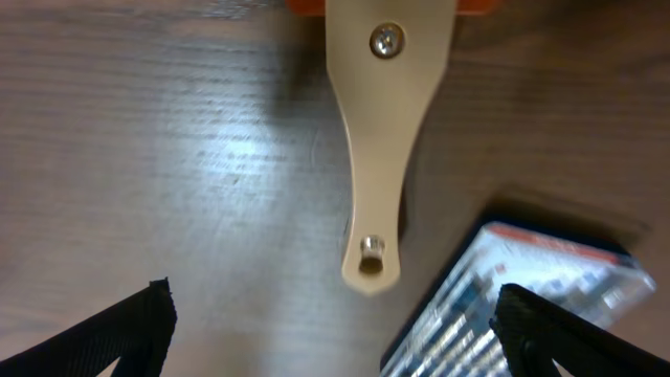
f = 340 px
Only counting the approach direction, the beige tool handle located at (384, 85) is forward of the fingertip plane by 0.03 m.
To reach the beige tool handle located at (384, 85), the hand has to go right.
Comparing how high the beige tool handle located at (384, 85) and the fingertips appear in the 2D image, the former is higher.
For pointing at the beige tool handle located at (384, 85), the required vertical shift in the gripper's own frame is up.
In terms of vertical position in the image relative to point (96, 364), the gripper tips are further up.
